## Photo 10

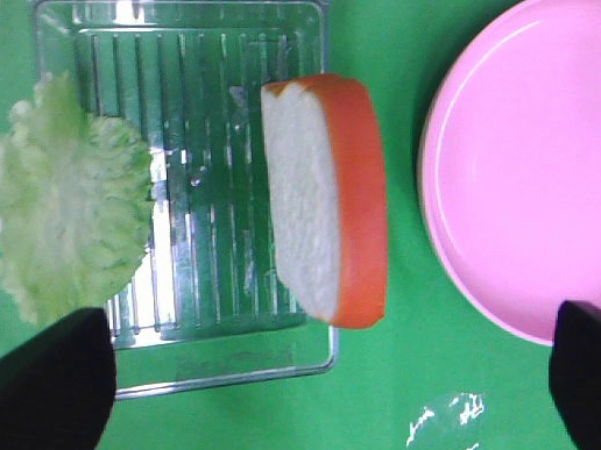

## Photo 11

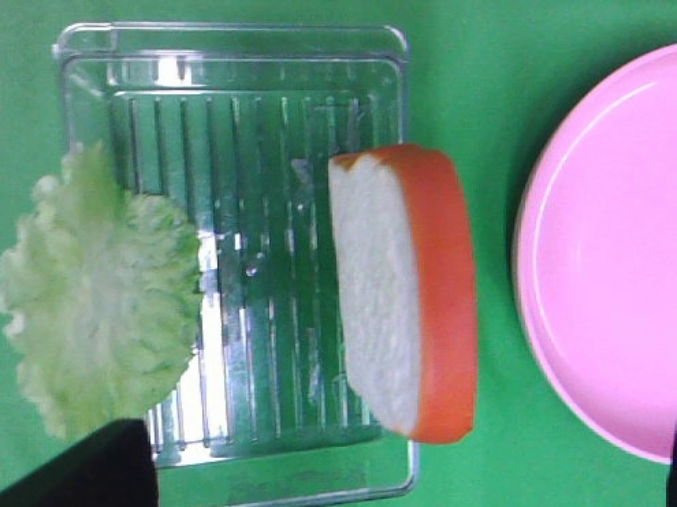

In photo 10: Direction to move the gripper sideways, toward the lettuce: left.
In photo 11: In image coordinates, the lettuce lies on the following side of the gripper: left.
